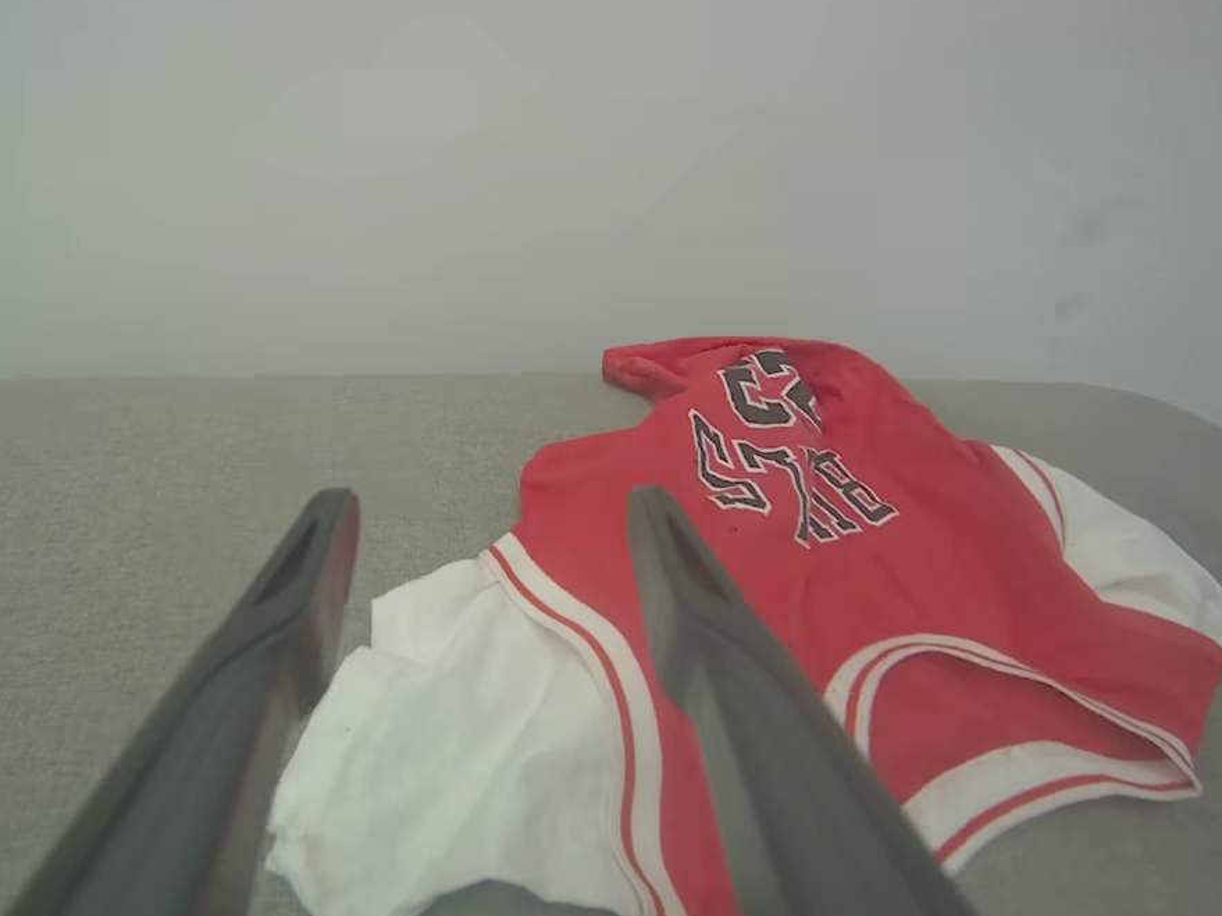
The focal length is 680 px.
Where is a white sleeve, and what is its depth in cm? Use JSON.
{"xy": [449, 777], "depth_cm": 20.5}
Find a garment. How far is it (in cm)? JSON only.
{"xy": [1005, 628], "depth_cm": 28.9}
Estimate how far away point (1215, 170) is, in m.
0.701
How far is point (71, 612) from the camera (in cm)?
25.3
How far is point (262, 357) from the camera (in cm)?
62.7
